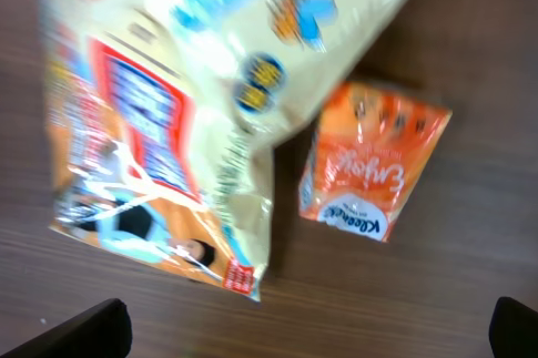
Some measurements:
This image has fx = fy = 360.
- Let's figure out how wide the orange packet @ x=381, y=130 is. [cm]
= 4.9
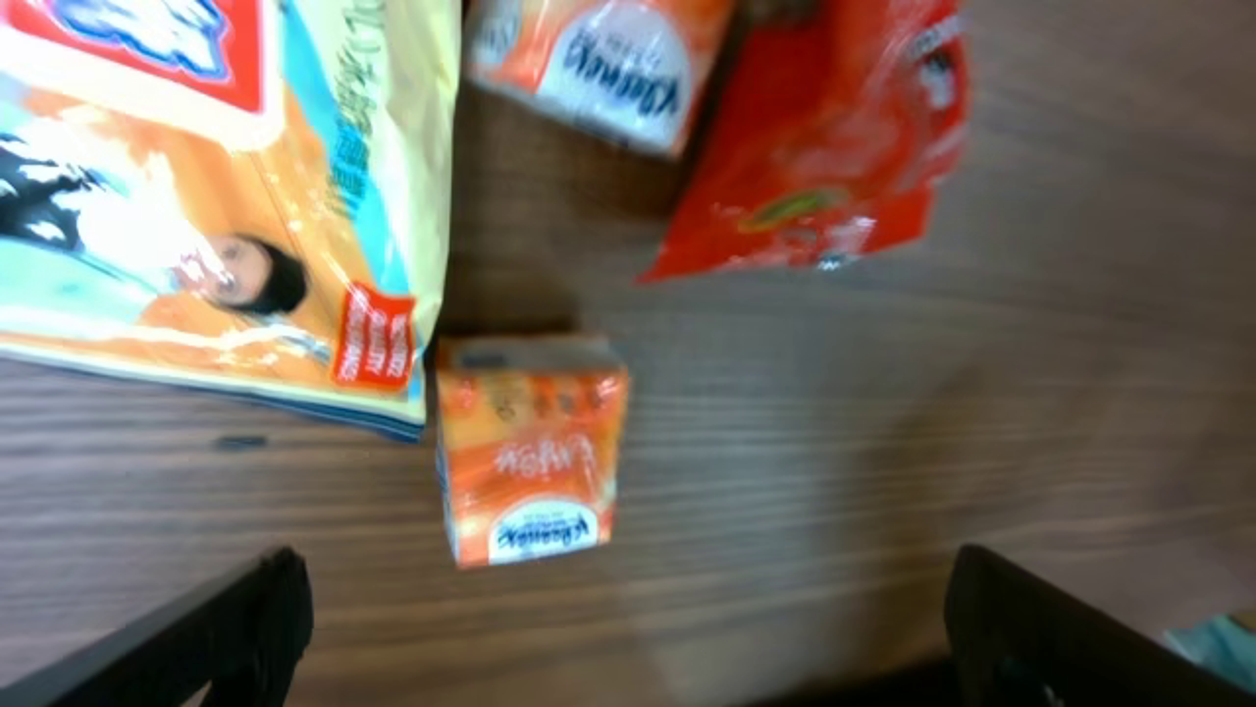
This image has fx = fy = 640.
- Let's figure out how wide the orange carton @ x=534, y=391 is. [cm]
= 5.2
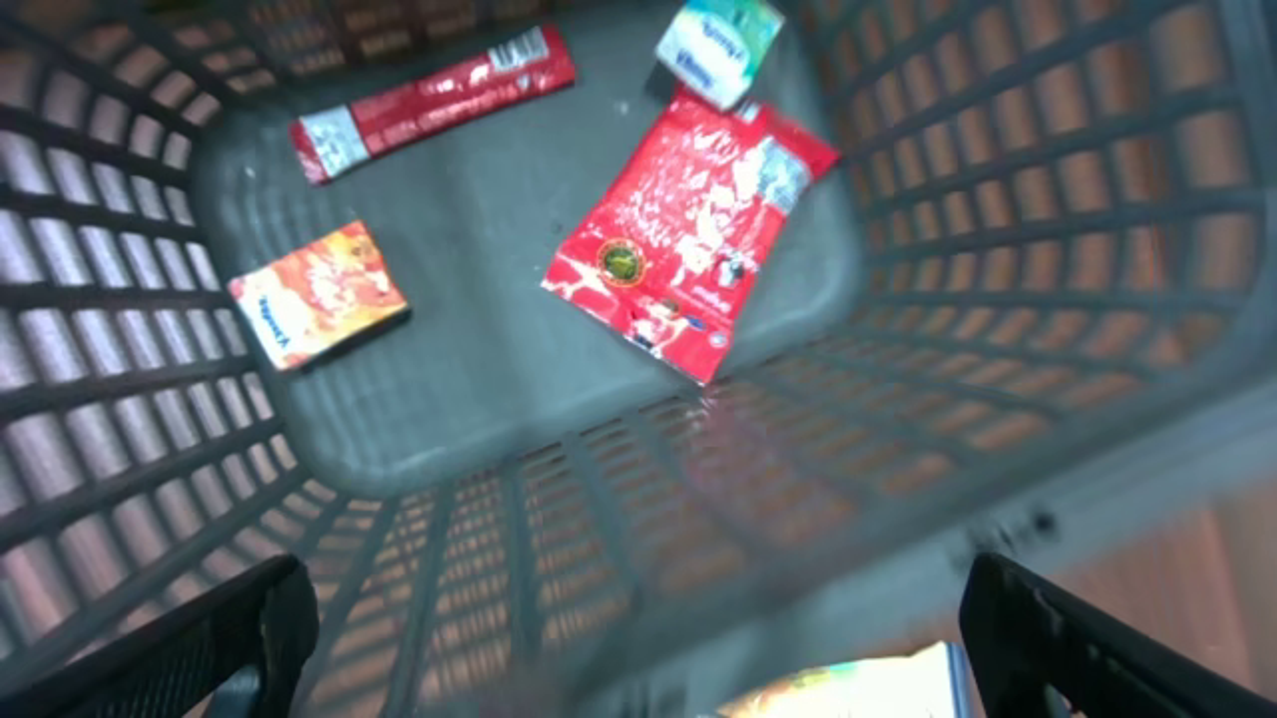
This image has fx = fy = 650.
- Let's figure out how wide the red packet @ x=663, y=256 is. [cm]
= 9.6
